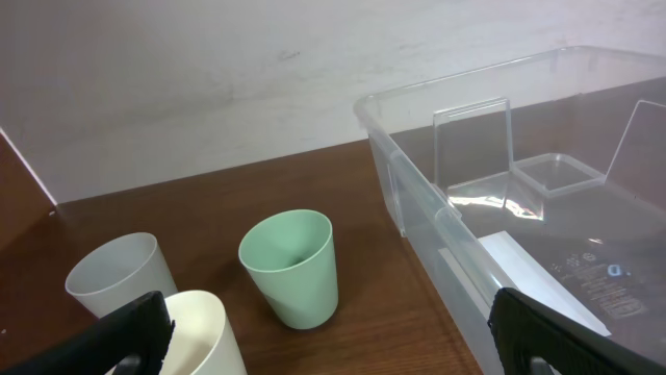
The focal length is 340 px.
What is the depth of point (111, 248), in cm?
32.5
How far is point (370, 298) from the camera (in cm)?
31.3
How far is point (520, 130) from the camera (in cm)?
41.6
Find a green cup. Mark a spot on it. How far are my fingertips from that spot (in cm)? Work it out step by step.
Where the fingertips would meet: at (330, 308), depth ≈ 9.5 cm
Green cup: at (285, 251), depth ≈ 31.9 cm
Forward = object depth - fingertip depth = 31.9 - 9.5 = 22.4 cm
Right of the fingertips ≈ -4.5 cm
Down from the fingertips ≈ 2.6 cm
Distance = sqrt(forward^2 + right^2 + down^2) = sqrt(22.4^2 + (-4.5)^2 + 2.6^2) = 23.0 cm
